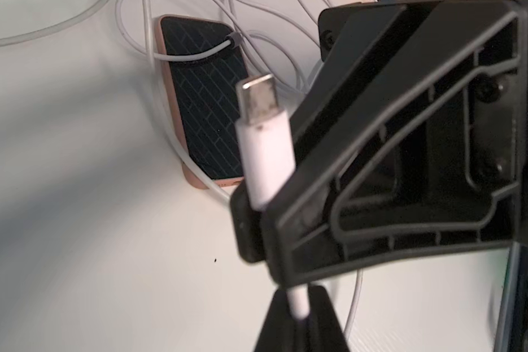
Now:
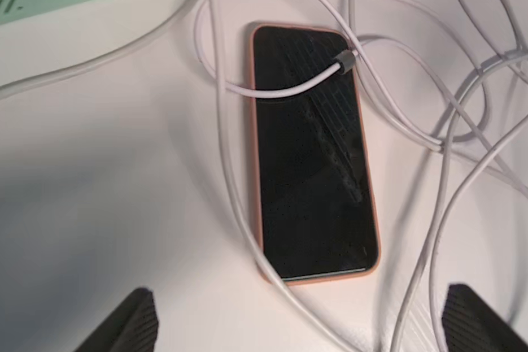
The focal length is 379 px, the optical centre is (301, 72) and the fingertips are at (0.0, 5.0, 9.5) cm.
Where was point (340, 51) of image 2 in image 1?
[229, 32]
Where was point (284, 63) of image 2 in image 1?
[187, 41]
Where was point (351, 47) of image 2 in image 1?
[237, 31]
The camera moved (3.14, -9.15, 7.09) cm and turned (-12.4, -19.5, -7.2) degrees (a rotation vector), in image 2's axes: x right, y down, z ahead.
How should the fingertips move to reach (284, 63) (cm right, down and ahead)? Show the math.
Match in image 1: (187, 41)
Lens distortion: small
With the camera's turn undone = (187, 41) rotated by (12.4, 19.5, 7.2) degrees = (327, -48)
Parallax in y = -48 - 63 = -111 px
Pixels from centre = -48 - 72 = -120 px
Depth = (focal length · move down - pixels from centre · move ahead) / parallax = (379 · (-9.15) - (-120) · 7.09) / (-111) = (-3467.85 - (-850.8)) / (-111) = -2617.05 / (-111) = 23.6 cm
Right of the camera = (x - centre x) · depth / focal length = (284 - 301) · 23.6 / 379 = -1.1 cm
Down from the camera = (y - centre y) · depth / focal length = (63 - 72) · 23.6 / 379 = -0.6 cm
From the fingertips = (right, down, depth) - fingertips = (-1.1, -0.6, 23.6) - (0.0, 5.0, 9.5) = (-1.1, -5.6, 14.1) cm
Between the fingers? no
